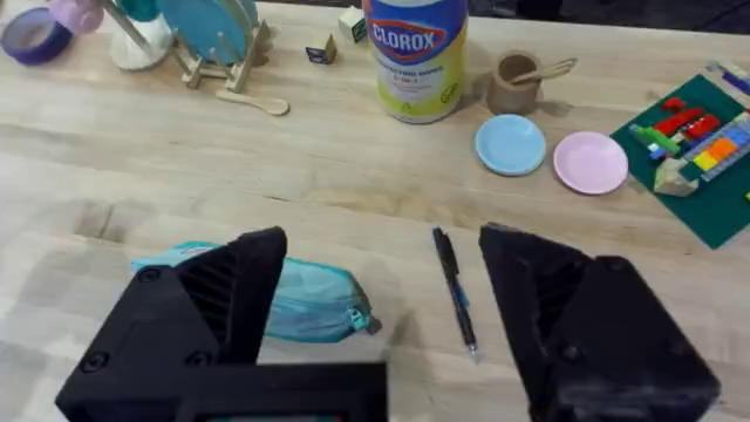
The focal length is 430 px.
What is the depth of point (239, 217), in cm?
52.2
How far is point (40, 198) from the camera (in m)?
0.570
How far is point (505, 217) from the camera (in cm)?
48.1
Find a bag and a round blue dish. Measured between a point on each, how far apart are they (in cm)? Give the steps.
Bag: pixel (321, 311), depth ≈ 39.2 cm
Round blue dish: pixel (509, 140), depth ≈ 50.6 cm
Difference in the image plane ≈ 26.9 cm
Depth difference = 50.6 − 39.2 = 11.4 cm
Straight-line distance = √(difference in the image plane² + depth difference²) = √(26.9² + 11.4²) = 29.2 cm
